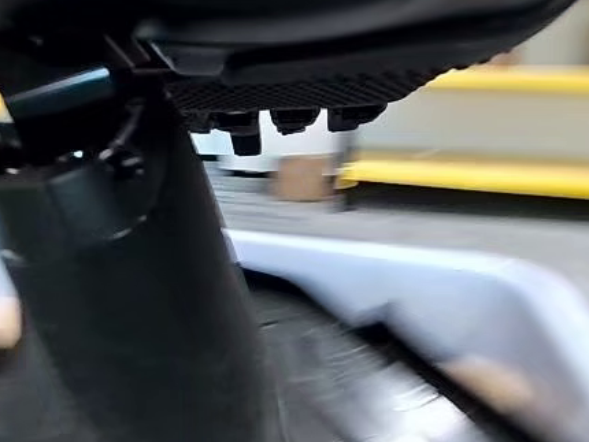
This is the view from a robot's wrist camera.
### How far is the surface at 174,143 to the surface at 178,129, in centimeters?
0.3 centimeters

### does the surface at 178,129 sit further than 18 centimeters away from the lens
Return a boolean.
false

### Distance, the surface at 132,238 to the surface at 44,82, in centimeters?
2.7 centimeters

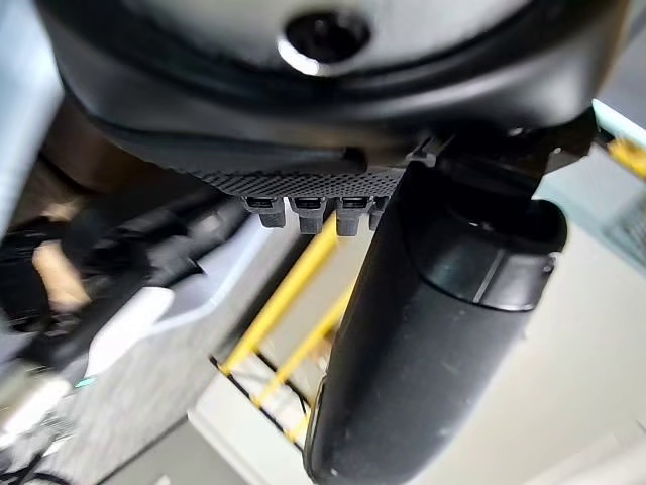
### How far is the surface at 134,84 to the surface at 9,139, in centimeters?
26.3 centimeters

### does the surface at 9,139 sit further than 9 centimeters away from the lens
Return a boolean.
true

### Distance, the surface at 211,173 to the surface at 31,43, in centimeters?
23.4 centimeters

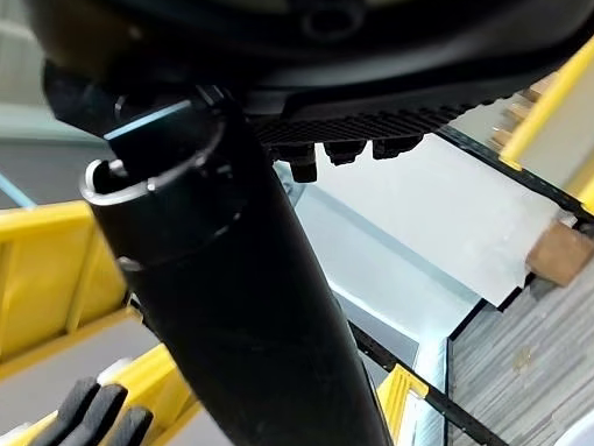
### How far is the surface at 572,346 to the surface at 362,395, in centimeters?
146.6 centimeters

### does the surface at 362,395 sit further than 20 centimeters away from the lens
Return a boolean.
false

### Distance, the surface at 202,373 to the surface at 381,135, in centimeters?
6.1 centimeters

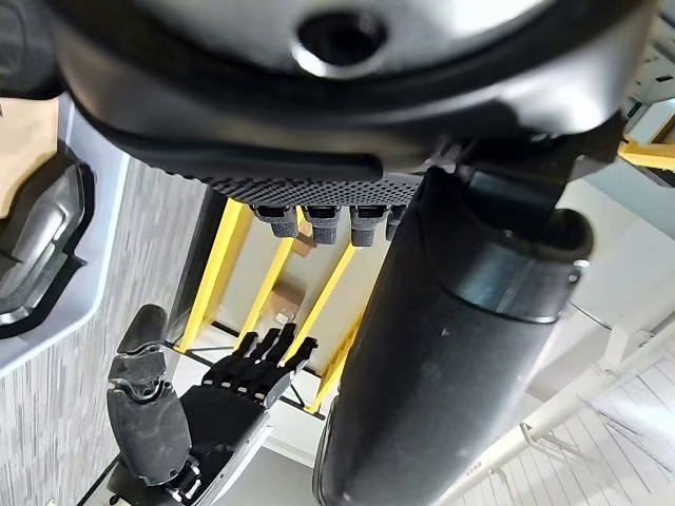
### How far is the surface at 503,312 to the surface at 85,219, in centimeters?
67.4 centimeters

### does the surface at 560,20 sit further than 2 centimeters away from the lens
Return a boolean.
true

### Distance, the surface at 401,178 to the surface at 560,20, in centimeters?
4.6 centimeters

